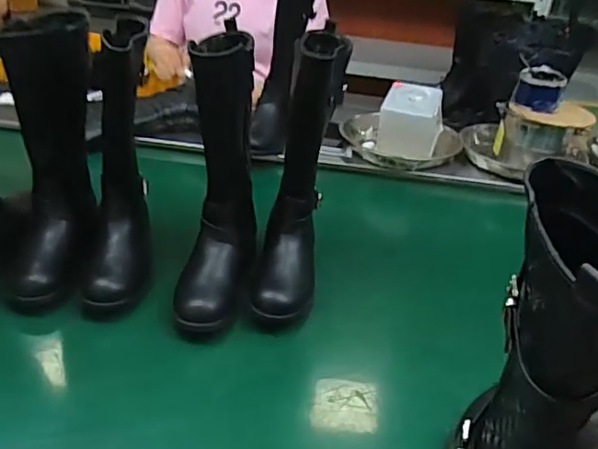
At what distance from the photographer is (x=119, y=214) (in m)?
0.739

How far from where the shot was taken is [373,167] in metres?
1.106

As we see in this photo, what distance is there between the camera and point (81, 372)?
30.26 inches

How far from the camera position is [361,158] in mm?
1123

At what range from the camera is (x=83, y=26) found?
696 millimetres

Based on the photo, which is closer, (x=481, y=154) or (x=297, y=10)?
(x=297, y=10)

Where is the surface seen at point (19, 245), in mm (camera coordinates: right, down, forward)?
(-369, 27, 738)

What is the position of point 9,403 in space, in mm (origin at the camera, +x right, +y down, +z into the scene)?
(-372, 230, 719)

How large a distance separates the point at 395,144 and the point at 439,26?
174.1cm

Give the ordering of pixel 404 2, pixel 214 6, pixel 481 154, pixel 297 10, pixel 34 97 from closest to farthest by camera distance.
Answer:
pixel 34 97
pixel 297 10
pixel 481 154
pixel 214 6
pixel 404 2

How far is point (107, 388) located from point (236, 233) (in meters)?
0.300

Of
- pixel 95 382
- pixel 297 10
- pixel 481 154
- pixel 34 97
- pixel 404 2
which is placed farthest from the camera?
pixel 404 2

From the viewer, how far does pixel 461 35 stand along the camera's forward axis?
1.774 meters

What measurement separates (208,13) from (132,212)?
0.831 meters

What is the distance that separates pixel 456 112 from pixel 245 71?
131.4 centimetres

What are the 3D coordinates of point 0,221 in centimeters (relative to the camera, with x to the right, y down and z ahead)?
(-38.8, -0.4, 72.7)

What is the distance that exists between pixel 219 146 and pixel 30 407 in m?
0.426

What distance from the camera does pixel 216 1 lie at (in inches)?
53.86

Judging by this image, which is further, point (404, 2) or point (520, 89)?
point (404, 2)

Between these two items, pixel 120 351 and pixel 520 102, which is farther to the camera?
pixel 520 102

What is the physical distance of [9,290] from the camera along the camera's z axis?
73.7cm

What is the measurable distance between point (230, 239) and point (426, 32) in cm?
221.0

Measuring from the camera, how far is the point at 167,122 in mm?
1188
